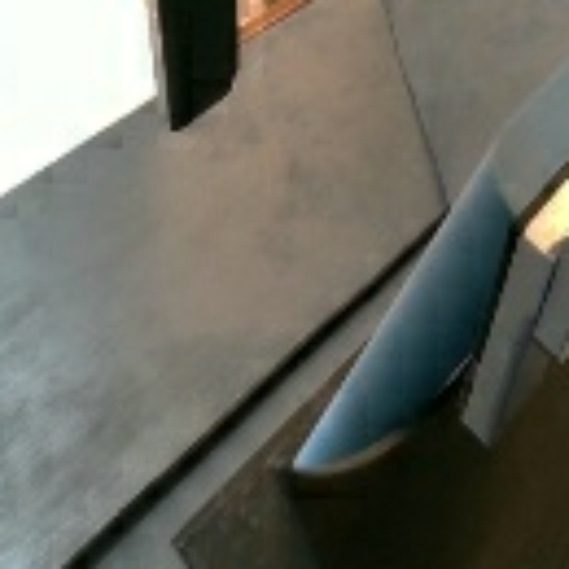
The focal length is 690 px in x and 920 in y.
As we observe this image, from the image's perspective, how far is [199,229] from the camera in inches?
18.01

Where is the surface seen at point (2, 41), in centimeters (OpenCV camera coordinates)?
(-21.8, -14.0, 54.2)

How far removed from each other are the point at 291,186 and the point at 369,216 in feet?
0.19

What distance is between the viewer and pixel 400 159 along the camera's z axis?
1.678ft

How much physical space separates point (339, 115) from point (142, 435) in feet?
0.82

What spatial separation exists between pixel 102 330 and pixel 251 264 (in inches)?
3.90

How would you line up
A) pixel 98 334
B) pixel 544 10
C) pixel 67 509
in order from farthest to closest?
pixel 544 10, pixel 98 334, pixel 67 509

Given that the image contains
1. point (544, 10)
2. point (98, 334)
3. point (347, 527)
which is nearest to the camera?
point (347, 527)

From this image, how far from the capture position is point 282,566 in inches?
9.41

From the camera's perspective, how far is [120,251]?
44.2 cm

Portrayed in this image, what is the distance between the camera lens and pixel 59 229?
0.45 m

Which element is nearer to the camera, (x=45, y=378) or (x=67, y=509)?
(x=67, y=509)

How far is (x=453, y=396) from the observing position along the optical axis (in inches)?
6.72

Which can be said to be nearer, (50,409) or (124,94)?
(50,409)

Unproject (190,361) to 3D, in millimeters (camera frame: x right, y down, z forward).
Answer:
(-55, 34, 405)

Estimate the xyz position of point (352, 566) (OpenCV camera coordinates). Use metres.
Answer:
(0.016, 0.049, 0.154)

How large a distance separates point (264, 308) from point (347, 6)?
263 mm

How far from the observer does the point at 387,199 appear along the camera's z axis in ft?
1.60

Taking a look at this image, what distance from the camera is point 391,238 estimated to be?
1.545 feet

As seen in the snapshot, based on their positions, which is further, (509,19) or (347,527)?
(509,19)

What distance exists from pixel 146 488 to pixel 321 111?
0.27 metres

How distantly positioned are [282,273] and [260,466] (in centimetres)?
19.9

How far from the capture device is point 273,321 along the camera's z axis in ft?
1.40
